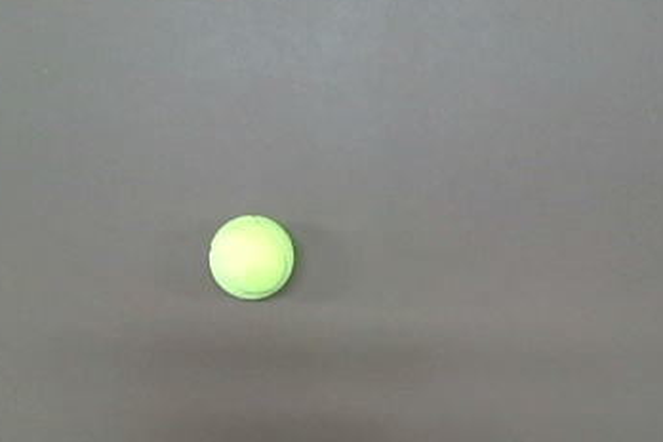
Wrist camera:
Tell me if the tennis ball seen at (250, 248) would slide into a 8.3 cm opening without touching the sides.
Yep
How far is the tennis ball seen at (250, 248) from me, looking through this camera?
~56.4 cm
